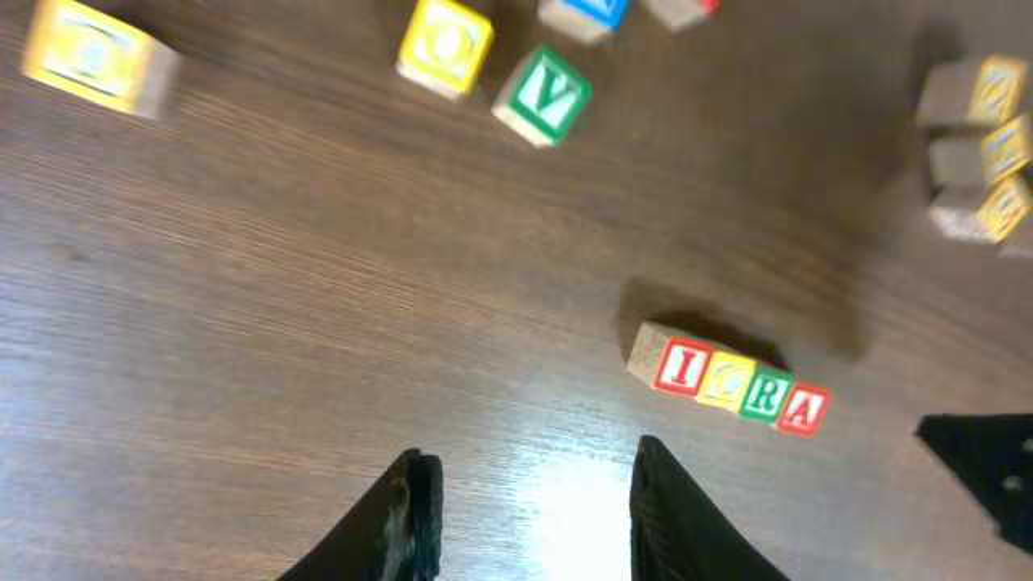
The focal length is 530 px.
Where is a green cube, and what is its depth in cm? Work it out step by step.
Location: (543, 99)
Opposite edges: (512, 76), (575, 120)
Size in the image = √((575 − 512)² + (120 − 76)²) = 77 px
True size ≈ 3.3 cm
Distance = focal length × true size / size in the image = 530 × 3.3 / 77 = 22.7 cm
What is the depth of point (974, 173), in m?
0.32
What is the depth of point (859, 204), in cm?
32.8
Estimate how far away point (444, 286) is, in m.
0.27
